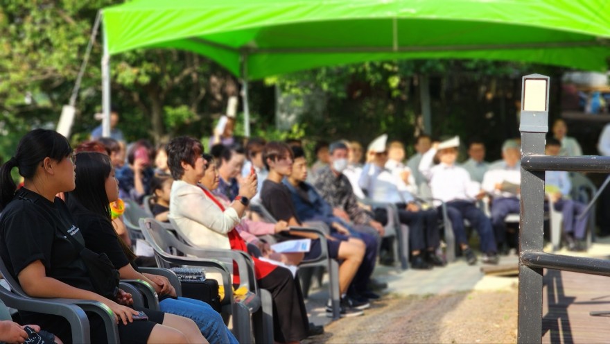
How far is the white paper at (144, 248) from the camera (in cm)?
544.9
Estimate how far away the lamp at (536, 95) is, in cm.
357.2
